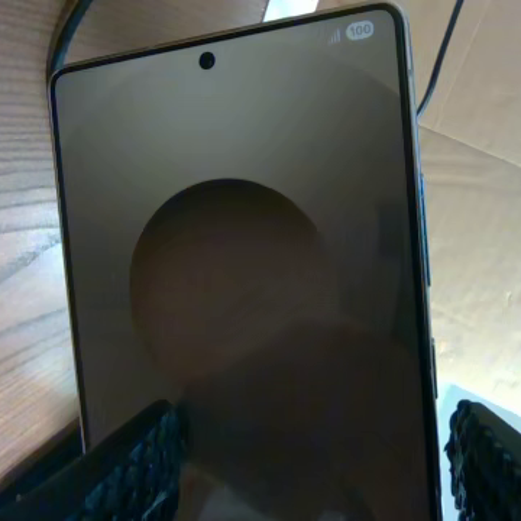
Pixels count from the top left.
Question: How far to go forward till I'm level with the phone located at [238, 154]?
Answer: 14 millimeters

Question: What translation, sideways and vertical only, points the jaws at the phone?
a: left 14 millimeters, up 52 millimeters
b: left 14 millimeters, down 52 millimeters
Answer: a

